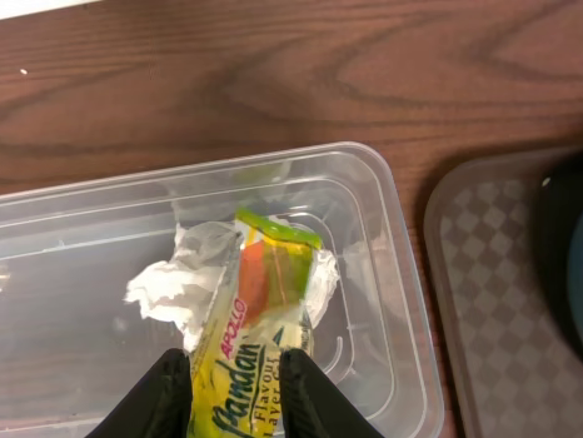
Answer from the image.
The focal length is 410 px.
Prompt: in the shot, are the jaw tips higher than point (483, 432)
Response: yes

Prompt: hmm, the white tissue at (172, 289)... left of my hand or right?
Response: left

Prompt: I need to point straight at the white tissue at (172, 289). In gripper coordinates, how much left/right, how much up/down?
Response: left: 1.4 inches; down: 2.8 inches

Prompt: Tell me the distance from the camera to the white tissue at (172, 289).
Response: 9.7 inches

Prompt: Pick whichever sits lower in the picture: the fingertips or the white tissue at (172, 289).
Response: the fingertips

